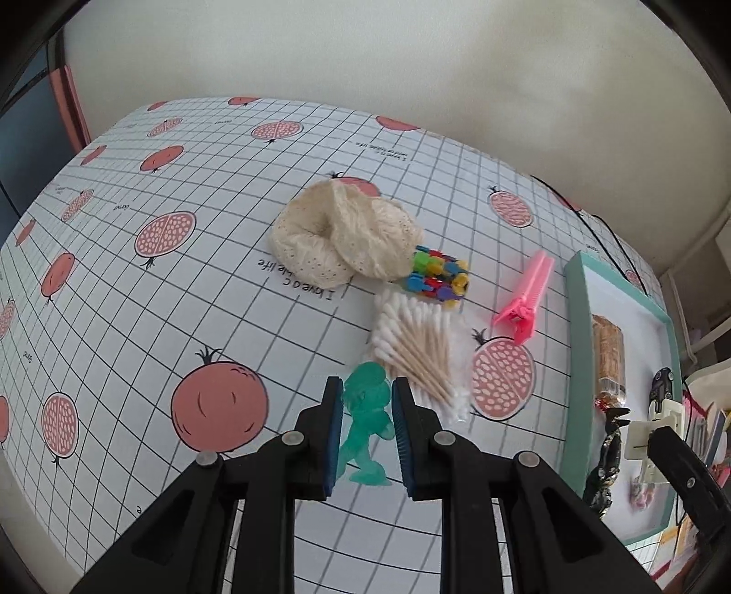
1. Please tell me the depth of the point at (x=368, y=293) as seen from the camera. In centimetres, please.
20.9cm.
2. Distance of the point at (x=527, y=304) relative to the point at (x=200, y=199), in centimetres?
32.4cm.
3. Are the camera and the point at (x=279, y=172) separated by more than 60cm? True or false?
False.
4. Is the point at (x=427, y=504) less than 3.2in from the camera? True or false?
False.
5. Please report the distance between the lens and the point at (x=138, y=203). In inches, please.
9.1in.
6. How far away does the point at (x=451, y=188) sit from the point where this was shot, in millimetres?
287mm.
